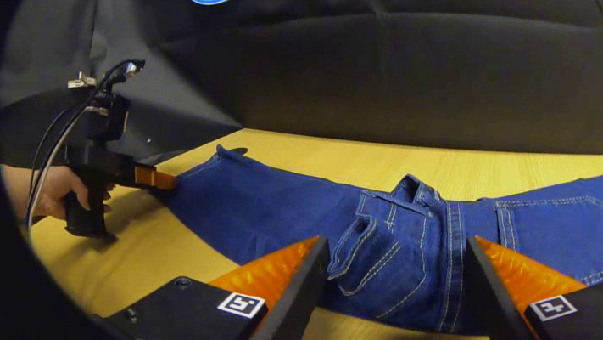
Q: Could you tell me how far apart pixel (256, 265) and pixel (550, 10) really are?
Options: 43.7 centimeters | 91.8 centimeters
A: 43.7 centimeters
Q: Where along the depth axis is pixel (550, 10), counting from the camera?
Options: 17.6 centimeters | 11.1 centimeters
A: 17.6 centimeters
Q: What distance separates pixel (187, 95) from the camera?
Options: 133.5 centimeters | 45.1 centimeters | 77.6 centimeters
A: 77.6 centimeters
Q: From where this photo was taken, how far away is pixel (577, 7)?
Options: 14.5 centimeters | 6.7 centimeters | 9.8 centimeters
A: 14.5 centimeters
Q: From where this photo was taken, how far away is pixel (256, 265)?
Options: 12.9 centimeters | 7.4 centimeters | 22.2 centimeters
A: 12.9 centimeters
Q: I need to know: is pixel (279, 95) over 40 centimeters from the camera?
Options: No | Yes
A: Yes
